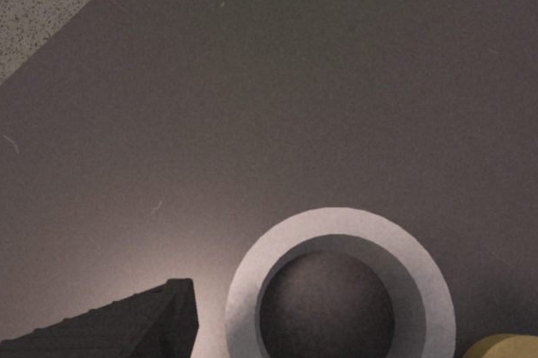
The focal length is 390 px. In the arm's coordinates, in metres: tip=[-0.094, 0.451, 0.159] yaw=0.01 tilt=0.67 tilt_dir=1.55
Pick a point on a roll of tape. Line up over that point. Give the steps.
Roll of tape: at (412, 303)
Where the gripper would land if lowered vertically: (329, 307)
Gap right in the image ≈ 0.036 m
Gap up in the image ≈ 0.000 m
Image right, in the arm's axes = (cos(yaw), sin(yaw)) = (cos(0.01), sin(0.01)) = (1.000, 0.010)
Image up, in the arm's axes = (-sin(yaw), cos(yaw)) = (-0.010, 1.000)
Move = gap right × image right + gap up × image up = 0.036 × (1.000, 0.010) + 0.000 × (-0.010, 1.000) = (0.036, 0.000) m
Goal = tip + move = (-0.094, 0.451) + (0.036, 0.000) = (-0.058, 0.451) m
Length of the move = √(0.036² + 0.000²) = 0.036 m
Lined up before moving (within 0.02 m)? 0.036 ≥ 0.02, so no
